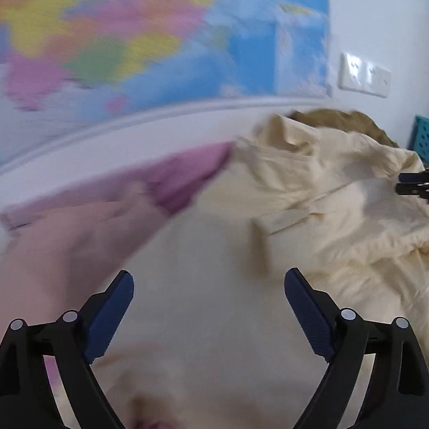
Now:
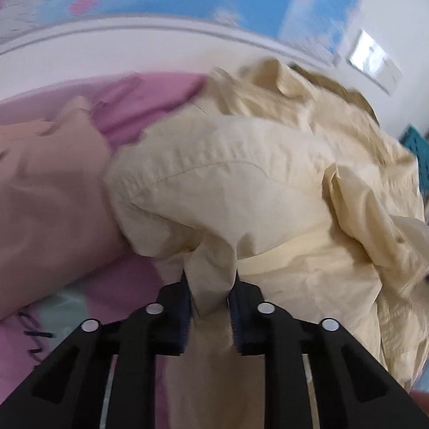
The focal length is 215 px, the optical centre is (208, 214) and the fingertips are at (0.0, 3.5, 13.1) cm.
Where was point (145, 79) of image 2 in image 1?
[182, 158]
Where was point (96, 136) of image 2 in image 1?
[158, 211]
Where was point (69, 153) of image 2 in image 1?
[143, 227]
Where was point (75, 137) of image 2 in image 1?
[144, 215]
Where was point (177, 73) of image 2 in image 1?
[206, 147]
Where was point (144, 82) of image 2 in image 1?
[182, 161]
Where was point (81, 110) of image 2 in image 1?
[140, 193]
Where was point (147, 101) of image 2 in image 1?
[187, 175]
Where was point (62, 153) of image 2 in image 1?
[137, 228]
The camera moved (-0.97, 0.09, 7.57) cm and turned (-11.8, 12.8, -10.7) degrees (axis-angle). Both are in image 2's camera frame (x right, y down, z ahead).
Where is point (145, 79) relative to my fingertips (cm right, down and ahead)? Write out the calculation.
Match in image 1: (182, 158)
Lens distortion: too large to triangulate
Estimated depth ≈ 23.6 cm
Right of the camera ≈ -8.5 cm
Down from the camera ≈ -18.1 cm
Offset = (right, down, depth) − fingertips = (-8.5, -18.1, 23.6) − (0.0, 3.5, 13.1) = (-8.5, -21.6, 10.5) cm
Between the fingers? no
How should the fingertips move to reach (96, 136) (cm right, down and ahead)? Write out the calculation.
Match in image 1: (158, 211)
Lens distortion: too large to triangulate
Estimated depth ≈ 18.5 cm
Right of the camera ≈ -11.4 cm
Down from the camera ≈ -8.0 cm
Offset = (right, down, depth) − fingertips = (-11.4, -8.0, 18.5) − (0.0, 3.5, 13.1) = (-11.4, -11.5, 5.4) cm
Between the fingers? no
